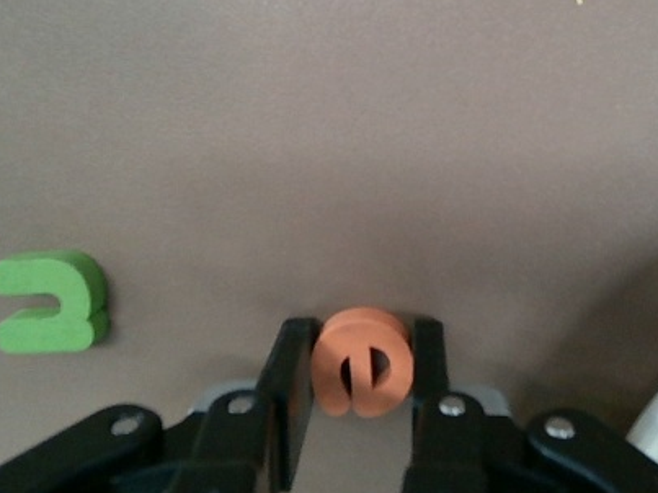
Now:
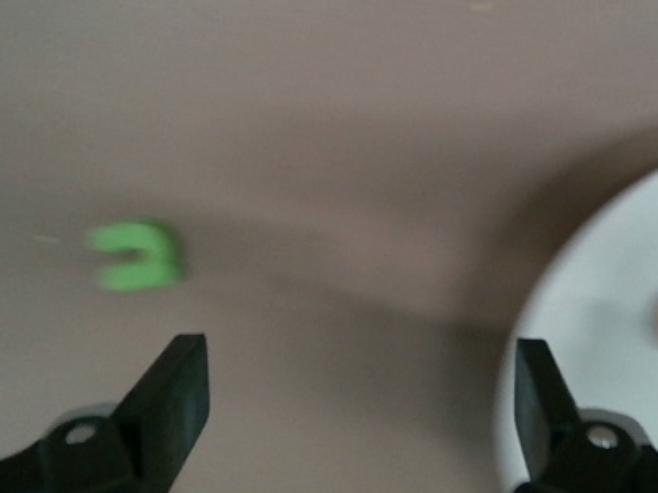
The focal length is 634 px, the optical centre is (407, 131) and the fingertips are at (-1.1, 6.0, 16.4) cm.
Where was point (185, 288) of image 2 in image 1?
[103, 357]
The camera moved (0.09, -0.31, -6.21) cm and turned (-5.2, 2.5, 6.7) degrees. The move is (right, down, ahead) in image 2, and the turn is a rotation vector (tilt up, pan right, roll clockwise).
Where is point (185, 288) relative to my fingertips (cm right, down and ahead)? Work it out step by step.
Same point in image 1: (103, 357)
Lens distortion: small
With the camera's turn undone = (103, 357) rotated by (5.2, -2.5, -6.7) degrees = (103, 333)
Disparity in x = 103 - 185 = -82 px
Pixels from centre = 103 - 407 = -304 px
Depth = (focal length × move right - pixels from centre × move ahead) / disparity = (634 × 0.09 - (-304) × (-6.21)) / (-82) = (57.06 - 1887.84) / (-82) = -1830.78 / (-82) = 22.3 cm
Right of the camera = (x - centre x) × depth / focal length = (185 - 407) × 22.3 / 634 = -7.8 cm
Down from the camera = (y - centre y) × depth / focal length = (288 - 131) × 22.3 / 634 = 5.5 cm
From the fingertips = (right, down, depth) - fingertips = (-7.8, 5.5, 22.3) - (-1.1, 6.0, 16.4) = (-6.7, -0.5, 5.9) cm
Would closing now pinch that exact spot? no
